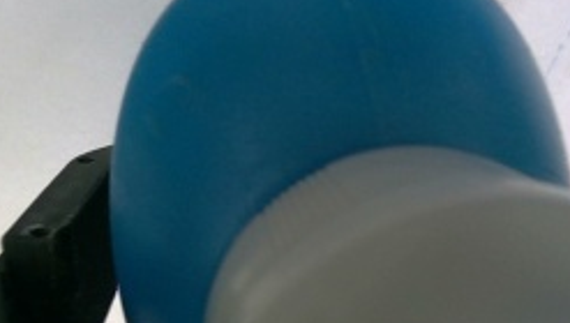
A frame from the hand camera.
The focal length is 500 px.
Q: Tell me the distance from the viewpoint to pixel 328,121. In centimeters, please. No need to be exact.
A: 8 centimeters
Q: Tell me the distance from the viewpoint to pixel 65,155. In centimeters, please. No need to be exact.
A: 20 centimeters
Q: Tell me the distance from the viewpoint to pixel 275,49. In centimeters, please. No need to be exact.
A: 8 centimeters
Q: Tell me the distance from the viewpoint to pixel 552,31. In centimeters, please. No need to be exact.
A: 23 centimeters
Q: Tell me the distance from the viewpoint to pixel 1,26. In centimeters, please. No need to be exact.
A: 19 centimeters
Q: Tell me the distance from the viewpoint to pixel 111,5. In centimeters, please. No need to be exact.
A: 19 centimeters
